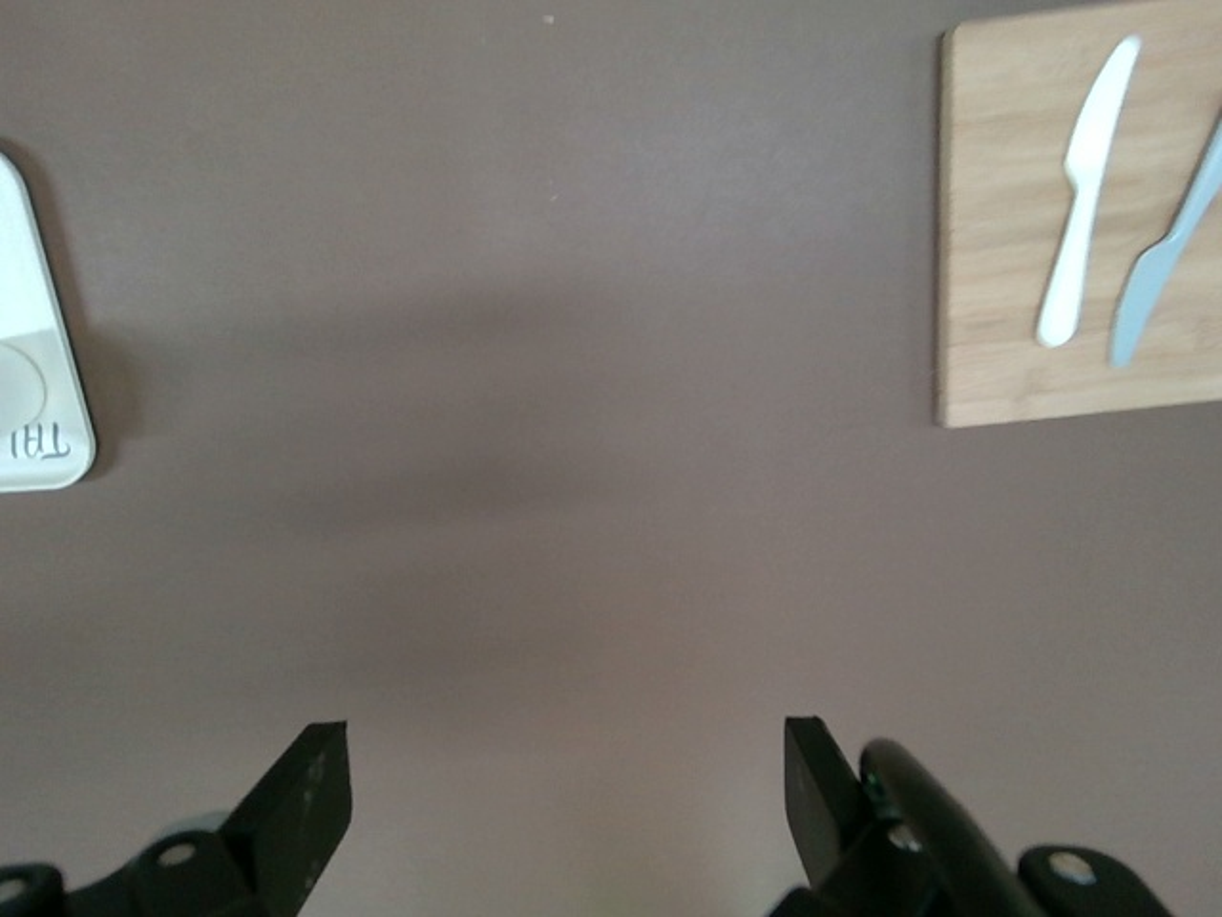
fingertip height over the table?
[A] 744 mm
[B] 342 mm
B
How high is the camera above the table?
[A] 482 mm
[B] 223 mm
A
